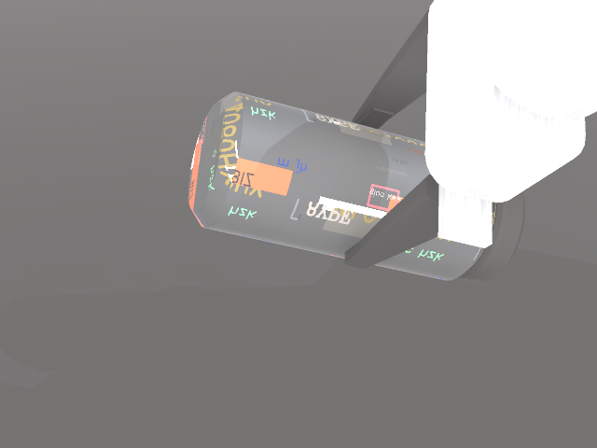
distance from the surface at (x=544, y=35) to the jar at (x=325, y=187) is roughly six inches
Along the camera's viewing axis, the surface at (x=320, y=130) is eighteen inches out.
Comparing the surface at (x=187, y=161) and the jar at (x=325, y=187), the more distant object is the surface at (x=187, y=161).
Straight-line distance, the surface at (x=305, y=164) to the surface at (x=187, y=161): thirteen inches.
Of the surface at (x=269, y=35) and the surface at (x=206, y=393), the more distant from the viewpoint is the surface at (x=269, y=35).
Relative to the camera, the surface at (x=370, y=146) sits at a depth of eighteen inches.
